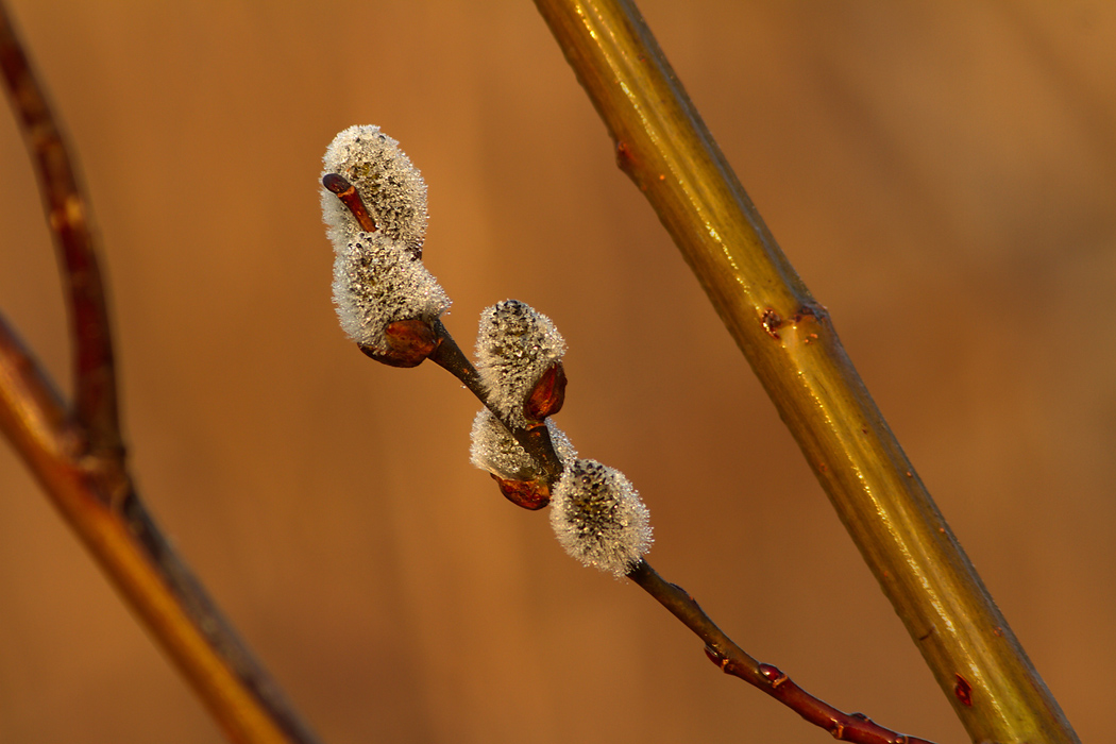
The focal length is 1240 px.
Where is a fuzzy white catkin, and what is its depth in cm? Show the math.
Position in the image: (375, 187)
Edges: (341, 132), (417, 252)
Apparent size = √((417 − 341)² + (252 − 132)²) = 142 px
Actual size ≈ 1.6 cm
Depth = focal length × actual size / apparent size = 1240 × 1.6 / 142 = 14.0 cm
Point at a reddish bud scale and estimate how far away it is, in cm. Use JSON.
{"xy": [405, 343], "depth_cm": 13.2}
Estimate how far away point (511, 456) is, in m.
0.14
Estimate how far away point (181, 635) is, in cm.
10.6
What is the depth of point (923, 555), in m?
0.14
